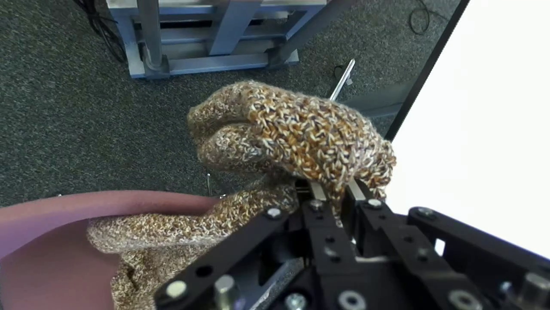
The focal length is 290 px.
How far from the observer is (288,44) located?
38.12 inches

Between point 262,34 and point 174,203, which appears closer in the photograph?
point 174,203

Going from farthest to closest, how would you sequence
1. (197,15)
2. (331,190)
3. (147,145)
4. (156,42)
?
(147,145) > (197,15) > (156,42) > (331,190)

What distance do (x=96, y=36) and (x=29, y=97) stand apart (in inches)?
11.19

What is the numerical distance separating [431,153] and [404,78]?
1.037 metres

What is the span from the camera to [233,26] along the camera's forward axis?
80.6 cm

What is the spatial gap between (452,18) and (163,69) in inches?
31.15

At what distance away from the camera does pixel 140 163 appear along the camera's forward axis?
3.381ft

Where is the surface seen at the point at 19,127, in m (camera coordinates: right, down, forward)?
(-0.783, -0.085, 0.919)

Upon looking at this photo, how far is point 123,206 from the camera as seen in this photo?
32.8 cm

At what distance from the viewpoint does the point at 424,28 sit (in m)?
1.438

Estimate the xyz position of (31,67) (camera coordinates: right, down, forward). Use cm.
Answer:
(-75.3, -27.4, 92.6)

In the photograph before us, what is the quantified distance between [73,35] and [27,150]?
0.396 metres

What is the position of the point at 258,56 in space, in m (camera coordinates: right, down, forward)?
(-0.044, -0.358, 1.078)

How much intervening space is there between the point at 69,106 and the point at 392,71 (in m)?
1.318

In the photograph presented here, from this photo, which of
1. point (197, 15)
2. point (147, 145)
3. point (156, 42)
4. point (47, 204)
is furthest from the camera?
point (147, 145)

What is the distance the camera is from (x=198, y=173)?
1.095 meters

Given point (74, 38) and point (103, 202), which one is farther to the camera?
point (74, 38)

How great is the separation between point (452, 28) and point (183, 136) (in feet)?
2.828

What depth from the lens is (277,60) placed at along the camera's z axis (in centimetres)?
106.4

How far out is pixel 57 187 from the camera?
3.122 feet

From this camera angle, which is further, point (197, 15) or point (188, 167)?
point (188, 167)

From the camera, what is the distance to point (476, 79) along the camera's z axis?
506mm
